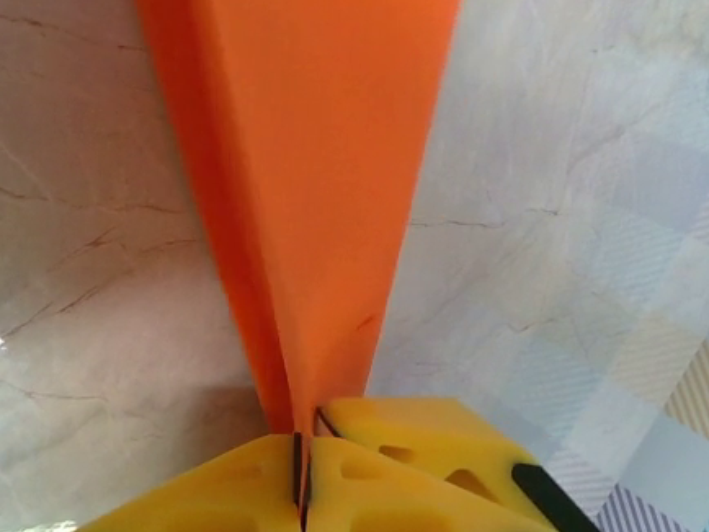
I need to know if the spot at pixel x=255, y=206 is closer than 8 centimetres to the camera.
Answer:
Nope.
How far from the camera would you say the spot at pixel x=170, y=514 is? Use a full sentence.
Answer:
The depth of the spot at pixel x=170, y=514 is 6.9 centimetres.
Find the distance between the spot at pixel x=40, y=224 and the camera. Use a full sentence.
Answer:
Along the camera's viewing axis, the spot at pixel x=40, y=224 is 9.2 centimetres out.
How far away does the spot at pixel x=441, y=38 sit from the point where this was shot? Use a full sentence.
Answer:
In camera coordinates, the spot at pixel x=441, y=38 has a depth of 13.9 centimetres.
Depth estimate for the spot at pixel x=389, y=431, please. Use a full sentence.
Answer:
The spot at pixel x=389, y=431 appears at a camera distance of 12.7 centimetres.
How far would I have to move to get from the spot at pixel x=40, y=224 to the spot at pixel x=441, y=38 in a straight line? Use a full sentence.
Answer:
A straight line from the spot at pixel x=40, y=224 to the spot at pixel x=441, y=38 would be 9.2 centimetres long.
